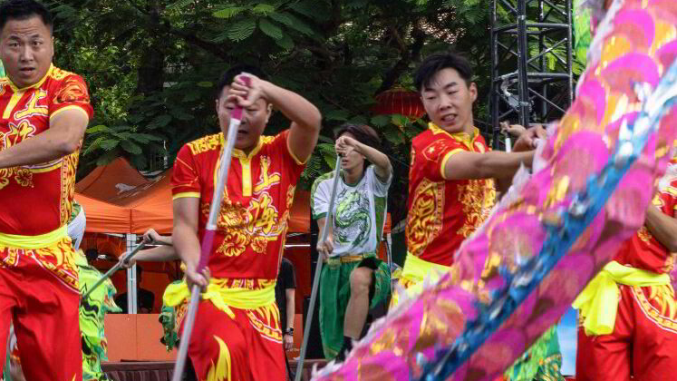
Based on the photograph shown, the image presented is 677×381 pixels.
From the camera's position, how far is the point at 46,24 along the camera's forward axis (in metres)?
5.49

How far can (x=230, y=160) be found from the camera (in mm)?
5664

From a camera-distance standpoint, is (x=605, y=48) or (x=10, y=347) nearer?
(x=605, y=48)

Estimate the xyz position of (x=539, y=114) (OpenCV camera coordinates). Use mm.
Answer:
(1644, -623, 13262)

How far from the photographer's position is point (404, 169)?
14352 mm

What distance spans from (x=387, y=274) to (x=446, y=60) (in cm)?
386

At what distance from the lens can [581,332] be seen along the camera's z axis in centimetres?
574

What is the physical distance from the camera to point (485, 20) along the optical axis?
13302 millimetres

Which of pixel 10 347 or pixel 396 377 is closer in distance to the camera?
pixel 396 377

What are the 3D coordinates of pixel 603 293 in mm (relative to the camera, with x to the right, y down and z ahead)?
(926, 359, 5730)

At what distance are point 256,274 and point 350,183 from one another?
12.1 ft

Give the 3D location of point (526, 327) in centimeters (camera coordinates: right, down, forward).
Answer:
(45, 33, 395)

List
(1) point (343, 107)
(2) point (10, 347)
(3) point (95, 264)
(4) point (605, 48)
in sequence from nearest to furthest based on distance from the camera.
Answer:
1. (4) point (605, 48)
2. (2) point (10, 347)
3. (1) point (343, 107)
4. (3) point (95, 264)

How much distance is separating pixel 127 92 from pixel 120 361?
17.7 ft

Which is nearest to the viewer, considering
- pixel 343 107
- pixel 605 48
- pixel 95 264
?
pixel 605 48

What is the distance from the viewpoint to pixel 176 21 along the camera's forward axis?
45.1ft

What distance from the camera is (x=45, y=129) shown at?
5357 mm

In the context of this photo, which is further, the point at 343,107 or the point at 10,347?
the point at 343,107

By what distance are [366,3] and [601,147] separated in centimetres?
956

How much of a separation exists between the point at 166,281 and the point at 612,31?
14786 mm

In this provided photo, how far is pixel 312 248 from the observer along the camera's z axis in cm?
1296

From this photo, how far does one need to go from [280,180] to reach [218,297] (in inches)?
18.7

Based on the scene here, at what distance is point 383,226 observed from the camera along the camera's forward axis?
10092mm
